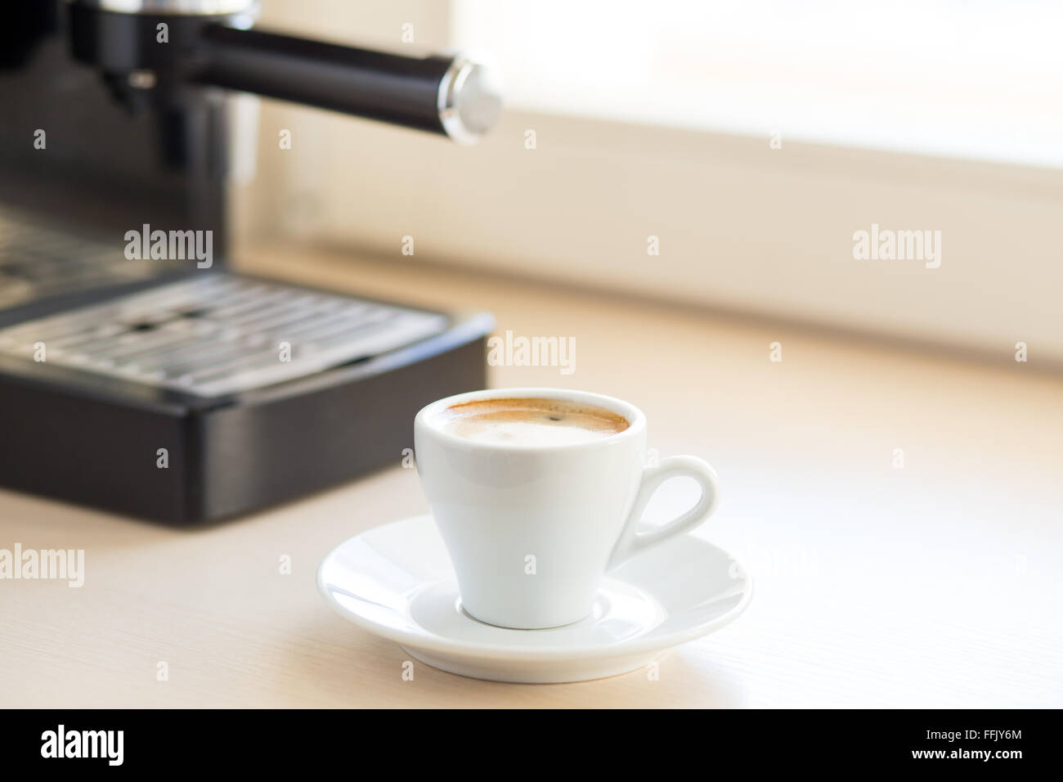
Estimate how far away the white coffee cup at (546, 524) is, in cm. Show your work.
Opposite edges: (421, 484), (717, 484)
Real span ≈ 8.5 cm
Apparent span = 717 − 421 = 296 px
Focal length ≈ 2770 px
Depth = focal length × real span ÷ apparent span = 2770 × 8.5 ÷ 296 = 79.5 cm
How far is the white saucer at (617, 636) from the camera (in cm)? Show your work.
Opposite edges: (317, 582), (743, 612)
Real span ≈ 12.4 cm
Apparent span = √((743 − 317)² + (612 − 582)²) = 427 px
Depth = focal length × real span ÷ apparent span = 2770 × 12.4 ÷ 427 = 80.4 cm
